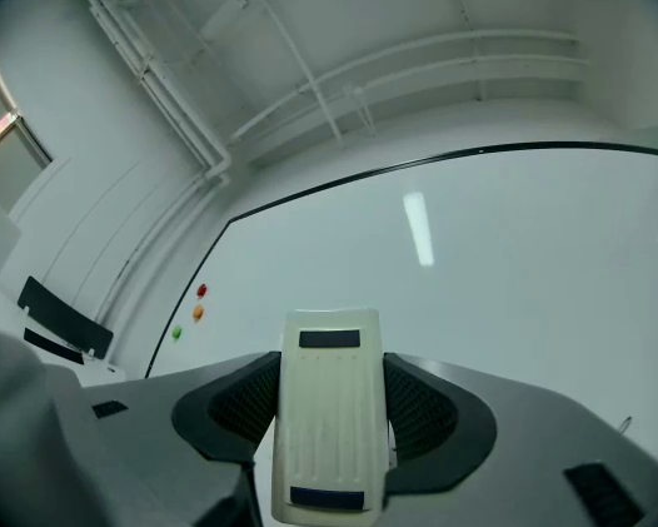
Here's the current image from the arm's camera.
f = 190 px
| the surface at (x=193, y=245) or the surface at (x=378, y=262) farther away | The surface at (x=193, y=245) |
| the eraser at (x=328, y=427) z distance from camera | 6.8 cm |
| the surface at (x=200, y=307) camera depth | 32.7 cm |
| range to the surface at (x=344, y=262) | 22.2 cm |
| the surface at (x=394, y=209) camera distance | 23.3 cm |
| depth at the surface at (x=494, y=311) | 11.5 cm |
| distance from the surface at (x=494, y=311) to the eraser at (x=328, y=427) | 14.1 cm |
| the surface at (x=298, y=337) camera range | 9.6 cm |
